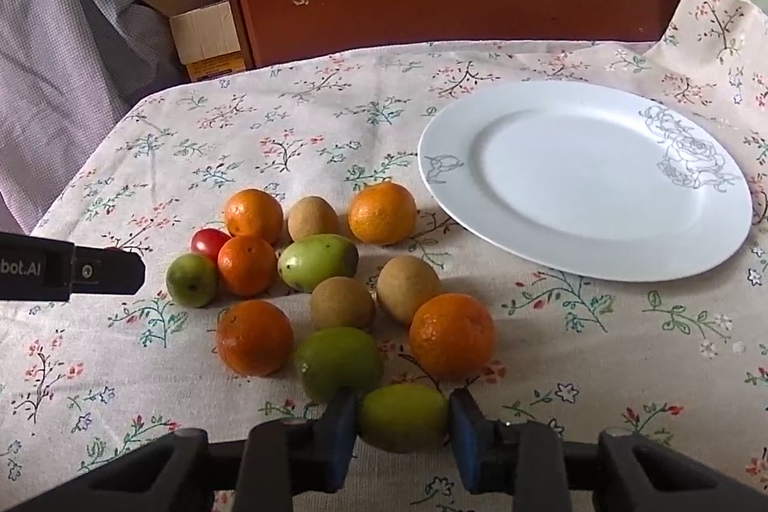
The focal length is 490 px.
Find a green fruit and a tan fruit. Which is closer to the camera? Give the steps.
Green fruit: pixel (339, 357), depth ≈ 17.3 cm
Tan fruit: pixel (408, 283), depth ≈ 19.7 cm
Depths: 17.3 < 19.7
Closer: green fruit
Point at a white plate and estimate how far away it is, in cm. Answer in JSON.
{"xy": [590, 180], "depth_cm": 26.6}
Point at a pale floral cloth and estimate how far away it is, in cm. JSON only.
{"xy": [731, 366], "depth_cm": 17.4}
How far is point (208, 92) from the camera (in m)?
0.42
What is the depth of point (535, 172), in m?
0.27
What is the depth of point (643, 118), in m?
0.30
